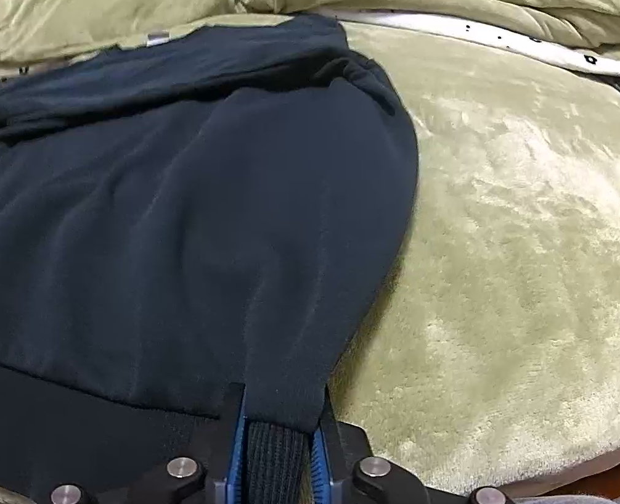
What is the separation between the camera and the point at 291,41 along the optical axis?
14.45 inches

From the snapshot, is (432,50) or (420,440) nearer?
(420,440)

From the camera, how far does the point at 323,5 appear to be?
56.7cm

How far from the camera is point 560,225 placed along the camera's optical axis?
19.0 centimetres

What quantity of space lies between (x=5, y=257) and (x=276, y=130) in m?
0.175

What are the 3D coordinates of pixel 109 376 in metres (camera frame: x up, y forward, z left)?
(-0.044, 0.120, 0.073)

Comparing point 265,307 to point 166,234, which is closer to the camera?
point 265,307

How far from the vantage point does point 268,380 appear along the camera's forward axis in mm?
115

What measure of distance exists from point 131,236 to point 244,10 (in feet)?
2.153

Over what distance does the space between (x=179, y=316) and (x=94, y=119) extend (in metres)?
0.262

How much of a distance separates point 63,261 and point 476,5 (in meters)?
0.669

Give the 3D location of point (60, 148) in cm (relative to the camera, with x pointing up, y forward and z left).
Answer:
(9.4, 26.0, 20.4)

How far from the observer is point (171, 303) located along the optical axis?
14.2 centimetres

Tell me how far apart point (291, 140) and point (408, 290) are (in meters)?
0.118

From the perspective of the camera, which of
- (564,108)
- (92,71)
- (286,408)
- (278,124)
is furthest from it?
(92,71)

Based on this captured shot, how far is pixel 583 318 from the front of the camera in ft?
0.486

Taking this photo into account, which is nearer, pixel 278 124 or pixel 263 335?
pixel 263 335

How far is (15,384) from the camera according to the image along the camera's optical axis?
4.37 inches

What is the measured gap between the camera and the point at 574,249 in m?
0.177

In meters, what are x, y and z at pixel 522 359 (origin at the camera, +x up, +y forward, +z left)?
(-0.041, 0.135, -0.089)

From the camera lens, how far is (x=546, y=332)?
143 millimetres

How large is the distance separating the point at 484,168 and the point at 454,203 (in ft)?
0.167

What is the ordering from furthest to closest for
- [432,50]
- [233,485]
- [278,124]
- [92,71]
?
[432,50] > [92,71] > [278,124] > [233,485]
